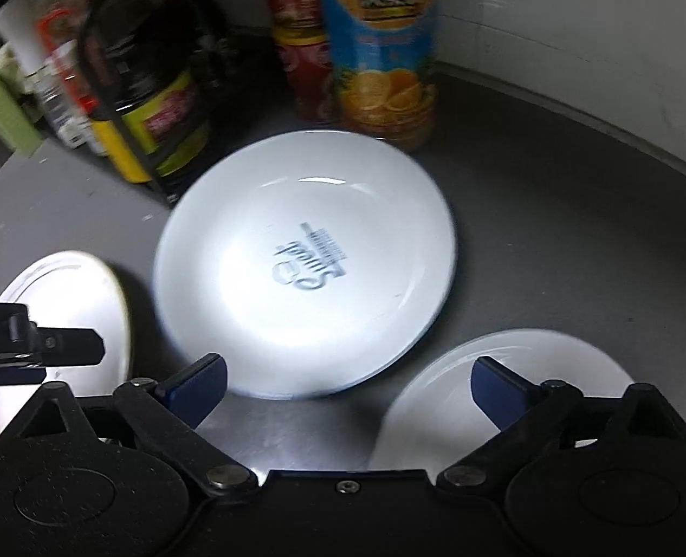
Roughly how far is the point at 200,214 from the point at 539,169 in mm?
267

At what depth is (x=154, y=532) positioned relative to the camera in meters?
0.042

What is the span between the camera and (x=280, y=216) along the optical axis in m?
0.293

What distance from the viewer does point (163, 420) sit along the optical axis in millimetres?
73

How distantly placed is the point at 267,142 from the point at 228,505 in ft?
0.908

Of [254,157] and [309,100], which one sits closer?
[254,157]

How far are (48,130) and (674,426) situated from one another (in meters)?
0.629

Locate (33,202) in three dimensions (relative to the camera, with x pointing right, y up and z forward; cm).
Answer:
(-36.6, 8.5, 36.8)

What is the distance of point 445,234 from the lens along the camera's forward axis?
0.781ft

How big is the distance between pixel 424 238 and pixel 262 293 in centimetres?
11.3

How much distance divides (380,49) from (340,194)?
0.108 metres

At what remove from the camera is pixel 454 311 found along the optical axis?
252 millimetres

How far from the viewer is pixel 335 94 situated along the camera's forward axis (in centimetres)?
28.7

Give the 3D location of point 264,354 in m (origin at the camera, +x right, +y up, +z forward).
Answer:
(-0.049, -0.047, 0.245)

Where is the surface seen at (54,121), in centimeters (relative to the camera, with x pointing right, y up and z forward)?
(-32.5, 17.3, 34.4)

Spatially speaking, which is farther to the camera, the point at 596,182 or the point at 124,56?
the point at 596,182

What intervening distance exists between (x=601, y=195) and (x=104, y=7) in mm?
390

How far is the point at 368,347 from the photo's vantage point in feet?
0.745

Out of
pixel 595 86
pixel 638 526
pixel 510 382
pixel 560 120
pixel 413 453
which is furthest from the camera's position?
pixel 560 120

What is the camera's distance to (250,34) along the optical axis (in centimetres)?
34.9

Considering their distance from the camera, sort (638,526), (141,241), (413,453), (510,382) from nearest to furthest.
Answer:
(638,526) → (510,382) → (413,453) → (141,241)

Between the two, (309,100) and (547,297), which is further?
(309,100)

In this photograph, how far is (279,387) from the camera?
0.706ft
